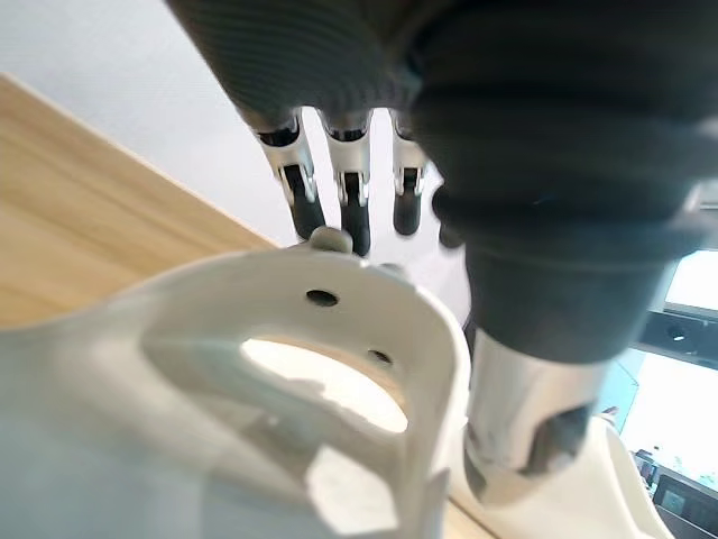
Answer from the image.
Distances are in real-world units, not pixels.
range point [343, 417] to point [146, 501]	1.8 inches
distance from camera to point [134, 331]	2.9 inches
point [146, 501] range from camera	2.2 inches
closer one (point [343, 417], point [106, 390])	point [106, 390]
